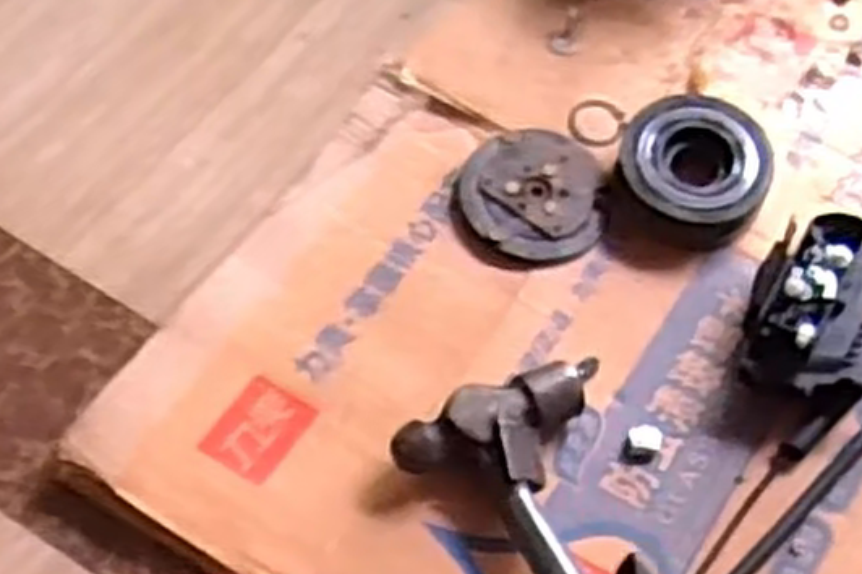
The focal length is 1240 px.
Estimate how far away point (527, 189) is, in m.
0.843
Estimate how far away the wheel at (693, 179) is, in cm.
85.6
